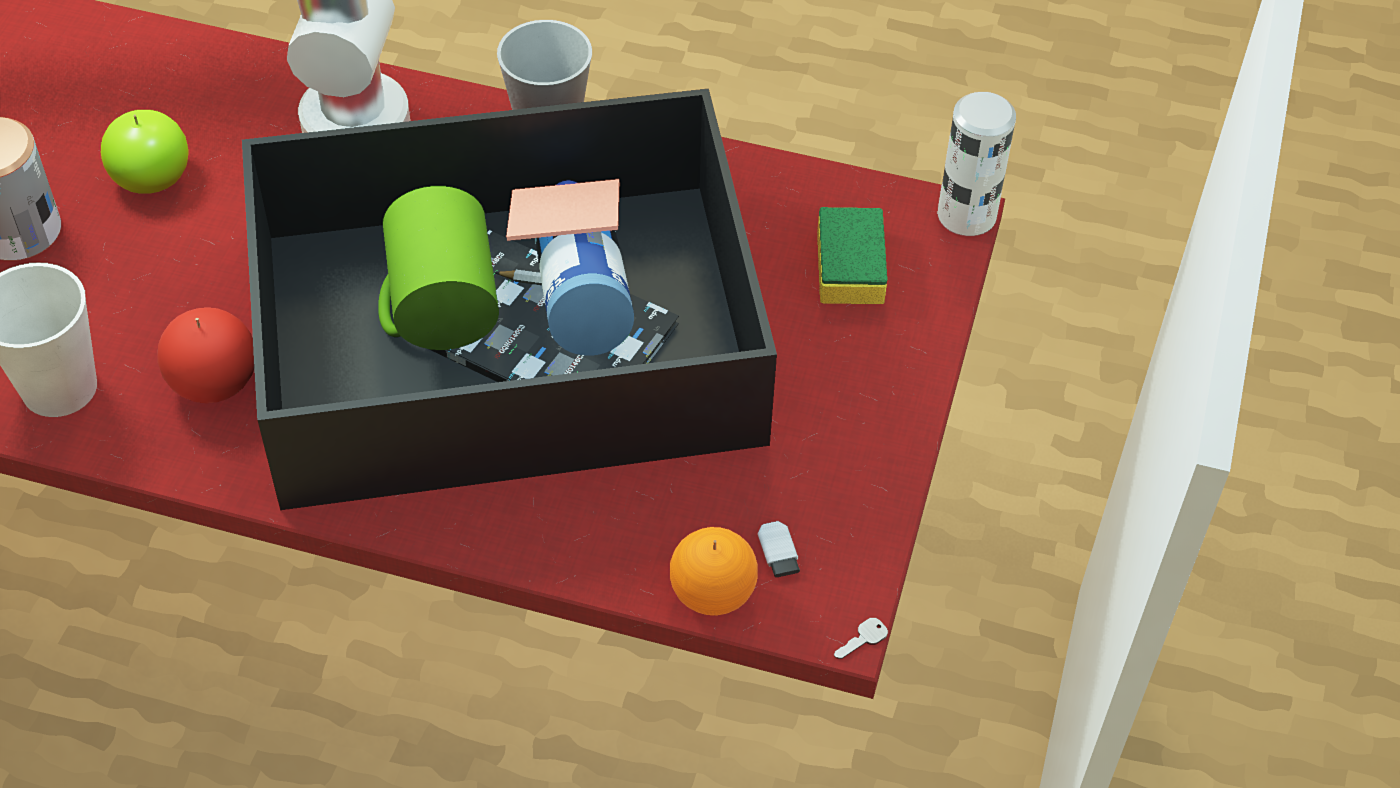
**Give the depth of the tile at column 564, row 210 relative to the camera.
(A) 170cm (B) 73cm (C) 111cm**
A

**What is the distance between the camera and the cup at column 544, row 64?
(A) 387cm (B) 271cm (C) 554cm (D) 190cm**
D

**Judging from the image, how far is the cup at column 544, row 64 from the mug at column 438, row 270?
(A) 49cm (B) 32cm**
B

**I need to know: is the point at column 763, row 65 over 200cm from the camera?
(A) Yes (B) No**
A

**How much distance separates the camera from the point at column 150, row 744?
(A) 449cm (B) 218cm**
B

**Which is nearer in depth, the mug at column 438, row 270 or the point at column 167, row 13?
(A) the point at column 167, row 13 (B) the mug at column 438, row 270**
B

**Which is the closer of the two, the point at column 487, row 78 or the point at column 23, row 306?
(A) the point at column 23, row 306 (B) the point at column 487, row 78**
A

**Distance from the point at column 763, row 65 to the tile at column 564, row 210?
(A) 210cm (B) 120cm**
B

